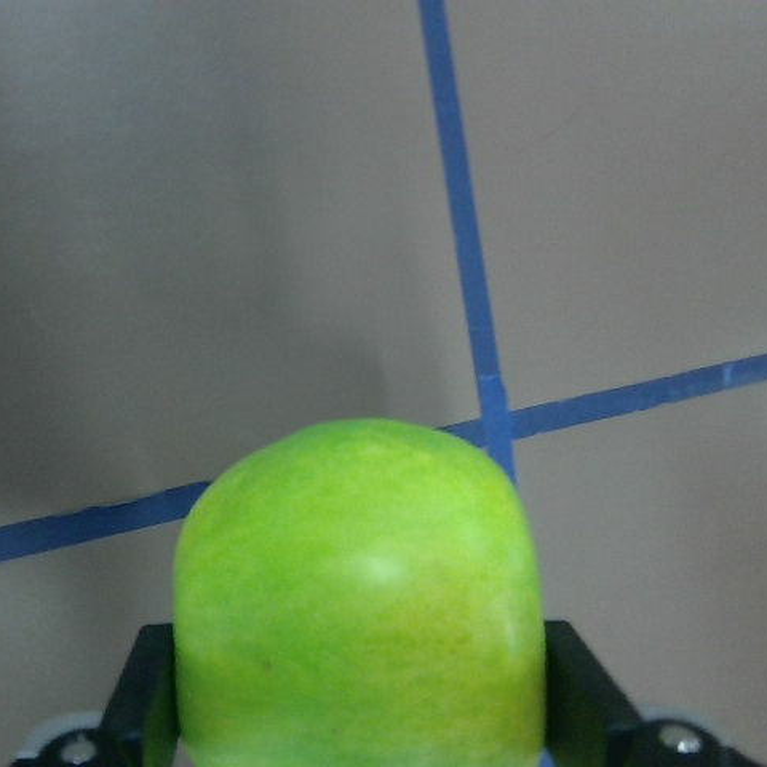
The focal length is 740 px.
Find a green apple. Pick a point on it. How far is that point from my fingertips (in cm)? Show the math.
Where the fingertips would meet: at (352, 652), depth ~ 16.0 cm
Green apple: at (360, 614), depth ~ 12.3 cm
Forward = object depth - fingertip depth = 12.3 - 16.0 = -3.7 cm
Right of the fingertips ~ -0.2 cm
Down from the fingertips ~ -2.0 cm
Total distance = sqrt(forward**2 + right**2 + down**2) = sqrt((-3.7)**2 + (-0.2)**2 + (-2.0)**2) = 4.2 cm
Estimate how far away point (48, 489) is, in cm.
21.7
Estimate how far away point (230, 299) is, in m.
0.231
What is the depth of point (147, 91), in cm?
22.5
